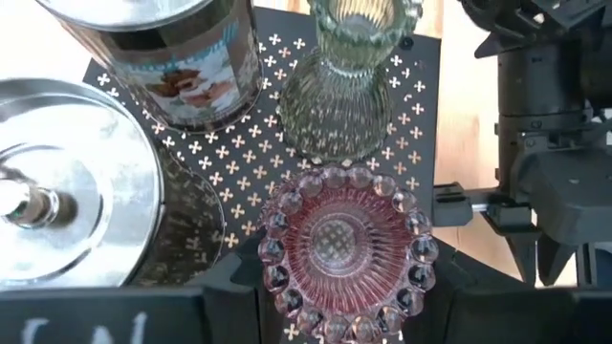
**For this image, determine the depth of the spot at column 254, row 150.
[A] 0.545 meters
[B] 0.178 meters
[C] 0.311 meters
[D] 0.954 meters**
B

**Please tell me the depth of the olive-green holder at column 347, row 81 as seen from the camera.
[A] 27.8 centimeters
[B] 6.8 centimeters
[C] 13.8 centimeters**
C

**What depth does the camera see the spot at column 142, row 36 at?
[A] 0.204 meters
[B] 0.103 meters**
B

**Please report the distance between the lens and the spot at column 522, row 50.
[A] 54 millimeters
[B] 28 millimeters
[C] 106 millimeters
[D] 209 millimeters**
D

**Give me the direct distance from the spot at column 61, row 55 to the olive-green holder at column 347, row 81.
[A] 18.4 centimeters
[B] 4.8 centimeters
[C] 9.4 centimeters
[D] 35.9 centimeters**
D

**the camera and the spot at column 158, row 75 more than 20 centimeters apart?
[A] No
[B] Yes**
A

